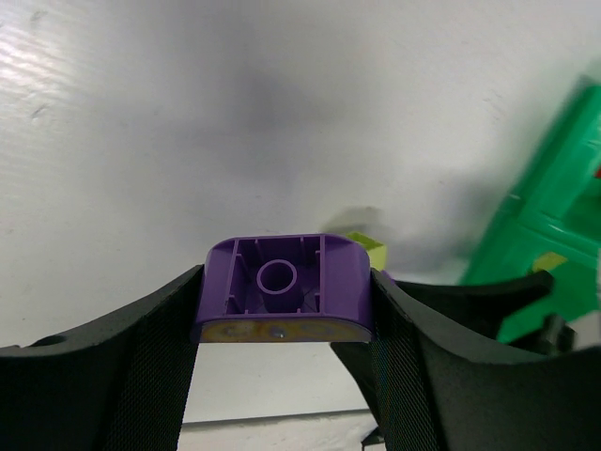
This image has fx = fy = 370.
Need depth of the surface at column 91, row 46 from the camera. No need to be exact. Tell me briefly.
Depth: 16 cm.

So how far away from us is the surface at column 324, row 163 in this picture? No need to be exact. Tell me briefly.
Roughly 24 cm.

Depth to the surface at column 413, row 32, please. No need to be exact. Answer in a sentence.
The depth is 20 cm.

